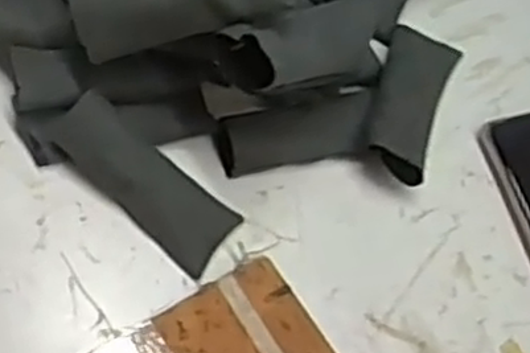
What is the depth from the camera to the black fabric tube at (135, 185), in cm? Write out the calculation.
Opposite edges: (60, 116), (216, 252)
Actual size across the line of sight ≈ 10.7 cm
Apparent size = √((216 - 60)² + (252 - 116)²) = 207 px
Focal length ≈ 880 px
Distance = focal length × actual size / apparent size = 880 × 10.7 / 207 = 45.5 cm
